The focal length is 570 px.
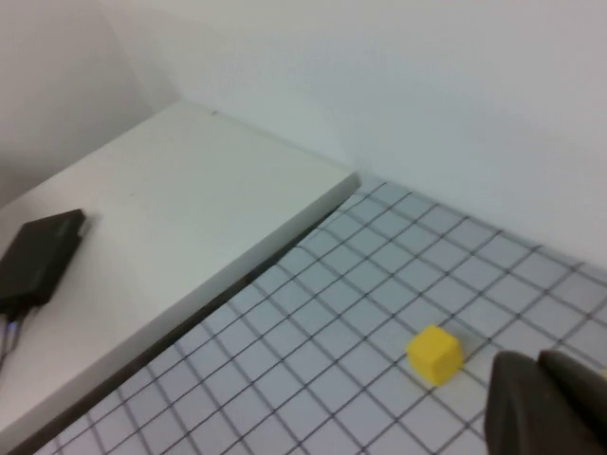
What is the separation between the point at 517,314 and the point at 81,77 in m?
1.07

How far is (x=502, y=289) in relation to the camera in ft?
1.91

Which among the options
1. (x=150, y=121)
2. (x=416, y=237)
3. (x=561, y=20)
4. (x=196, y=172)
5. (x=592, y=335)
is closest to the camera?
(x=561, y=20)

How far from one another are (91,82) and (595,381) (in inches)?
52.38

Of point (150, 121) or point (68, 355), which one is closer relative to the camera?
point (68, 355)

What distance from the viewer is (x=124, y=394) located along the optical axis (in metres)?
0.65

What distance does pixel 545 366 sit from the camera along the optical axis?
104mm

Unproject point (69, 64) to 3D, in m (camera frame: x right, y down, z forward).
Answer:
(-0.484, -0.364, 1.236)

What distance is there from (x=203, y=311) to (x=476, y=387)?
0.38 m

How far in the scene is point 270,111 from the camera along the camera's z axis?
3.048 ft

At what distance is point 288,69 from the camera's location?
795mm

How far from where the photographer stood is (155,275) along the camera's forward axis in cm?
79.8

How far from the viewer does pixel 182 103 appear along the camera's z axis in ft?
4.03

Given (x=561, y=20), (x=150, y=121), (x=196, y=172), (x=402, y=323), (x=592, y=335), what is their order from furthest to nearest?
(x=150, y=121) > (x=196, y=172) > (x=402, y=323) > (x=592, y=335) > (x=561, y=20)

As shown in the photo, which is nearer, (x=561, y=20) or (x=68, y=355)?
(x=561, y=20)

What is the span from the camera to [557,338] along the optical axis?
1.714 feet

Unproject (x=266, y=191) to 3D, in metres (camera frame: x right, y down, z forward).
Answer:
(-0.045, -0.067, 0.869)

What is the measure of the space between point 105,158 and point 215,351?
0.64 meters

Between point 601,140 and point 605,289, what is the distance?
0.15m

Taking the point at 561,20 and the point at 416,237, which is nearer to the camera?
the point at 561,20

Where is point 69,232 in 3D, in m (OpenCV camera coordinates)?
(-0.359, -0.003, 0.916)

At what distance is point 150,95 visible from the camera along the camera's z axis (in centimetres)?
135.4

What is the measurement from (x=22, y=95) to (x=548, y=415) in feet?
4.32
